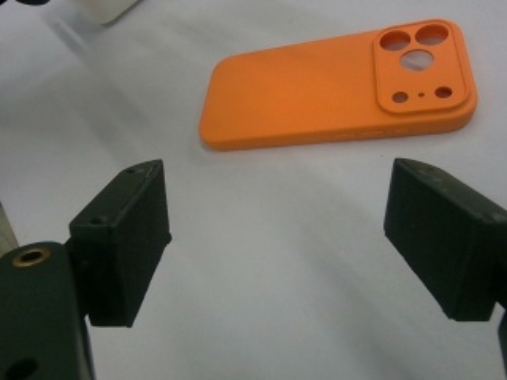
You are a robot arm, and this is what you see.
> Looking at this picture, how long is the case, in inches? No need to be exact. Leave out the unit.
6
